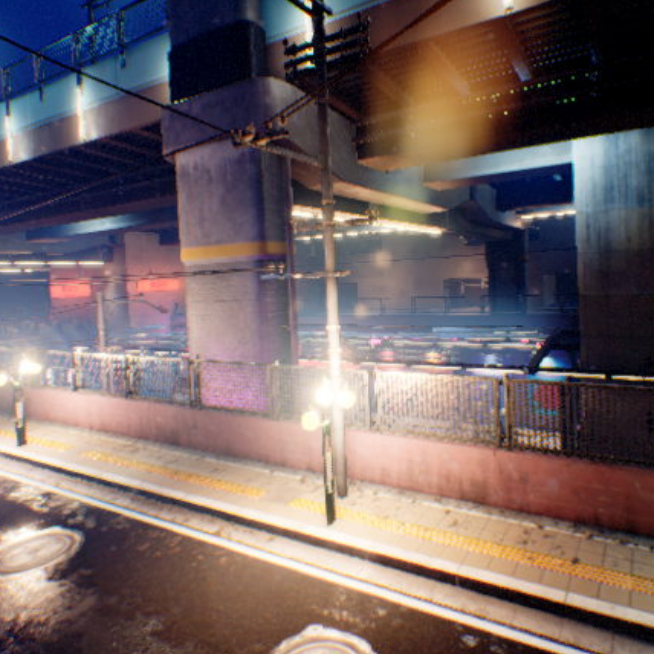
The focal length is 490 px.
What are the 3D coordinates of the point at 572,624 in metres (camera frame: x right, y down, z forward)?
(2.95, 3.52, 5.90)

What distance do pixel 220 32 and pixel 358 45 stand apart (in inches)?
254

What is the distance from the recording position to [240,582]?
24.4 ft

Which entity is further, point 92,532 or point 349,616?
point 92,532

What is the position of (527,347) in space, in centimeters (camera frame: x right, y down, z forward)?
(838, 81, 1977)

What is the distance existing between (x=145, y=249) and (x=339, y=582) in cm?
4352

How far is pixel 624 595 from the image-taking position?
600 centimetres

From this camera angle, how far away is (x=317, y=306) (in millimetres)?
66157

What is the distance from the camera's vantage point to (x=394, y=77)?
1295 cm

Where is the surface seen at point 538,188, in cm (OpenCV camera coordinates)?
(1261, -827, 2749)

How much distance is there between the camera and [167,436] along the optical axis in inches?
518

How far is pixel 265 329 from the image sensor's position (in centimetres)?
1324

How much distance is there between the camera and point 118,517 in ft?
32.3

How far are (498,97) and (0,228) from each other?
95.5 ft

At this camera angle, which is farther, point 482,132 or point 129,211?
point 129,211

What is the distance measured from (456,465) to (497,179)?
1466 centimetres

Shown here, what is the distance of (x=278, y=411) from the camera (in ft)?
35.7

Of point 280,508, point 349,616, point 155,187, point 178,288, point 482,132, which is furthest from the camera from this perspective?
point 178,288

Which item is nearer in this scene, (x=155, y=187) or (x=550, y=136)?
(x=550, y=136)

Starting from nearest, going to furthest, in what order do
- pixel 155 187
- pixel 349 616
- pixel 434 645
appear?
pixel 434 645 < pixel 349 616 < pixel 155 187

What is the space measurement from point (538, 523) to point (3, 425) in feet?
51.7

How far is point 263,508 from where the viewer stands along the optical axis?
9200 mm

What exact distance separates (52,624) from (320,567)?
3484 millimetres
